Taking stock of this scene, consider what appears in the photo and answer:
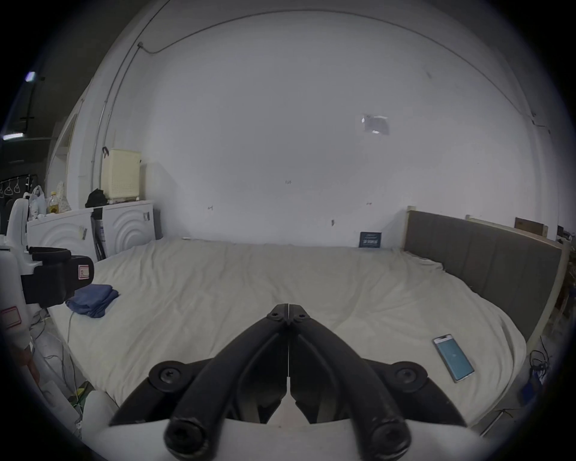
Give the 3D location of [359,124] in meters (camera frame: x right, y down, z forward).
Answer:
(0.547, -0.814, 1.066)

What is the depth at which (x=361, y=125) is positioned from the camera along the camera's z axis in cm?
106.5

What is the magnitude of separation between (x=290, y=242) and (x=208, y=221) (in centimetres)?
71.0

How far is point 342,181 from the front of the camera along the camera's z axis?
1171mm

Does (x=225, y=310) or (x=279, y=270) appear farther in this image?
(x=279, y=270)

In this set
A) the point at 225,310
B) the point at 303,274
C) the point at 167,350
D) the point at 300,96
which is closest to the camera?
the point at 167,350

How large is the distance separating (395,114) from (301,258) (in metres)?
1.37

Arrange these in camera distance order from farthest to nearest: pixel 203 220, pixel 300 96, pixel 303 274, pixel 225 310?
1. pixel 203 220
2. pixel 300 96
3. pixel 303 274
4. pixel 225 310

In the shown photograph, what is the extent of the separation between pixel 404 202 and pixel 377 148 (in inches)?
18.52

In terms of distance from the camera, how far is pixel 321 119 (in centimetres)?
109.5

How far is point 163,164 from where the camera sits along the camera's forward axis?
130.0 centimetres

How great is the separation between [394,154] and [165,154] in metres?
2.04

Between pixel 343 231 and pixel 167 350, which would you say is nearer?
pixel 167 350

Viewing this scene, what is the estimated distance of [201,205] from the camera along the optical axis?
52.21 inches

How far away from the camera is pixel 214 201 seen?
130.6cm

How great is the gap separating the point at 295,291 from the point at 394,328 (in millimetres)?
362

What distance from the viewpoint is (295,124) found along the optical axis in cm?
112.5

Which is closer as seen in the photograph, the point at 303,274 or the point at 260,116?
the point at 303,274

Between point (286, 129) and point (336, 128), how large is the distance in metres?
0.37

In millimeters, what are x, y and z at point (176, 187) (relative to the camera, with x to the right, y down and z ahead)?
(-1022, -398, 1325)

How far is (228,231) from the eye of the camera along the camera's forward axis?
1.34m

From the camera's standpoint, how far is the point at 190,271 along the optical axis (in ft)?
2.27

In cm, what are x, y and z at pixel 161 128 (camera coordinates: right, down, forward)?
(-131.0, -105.3, 123.3)
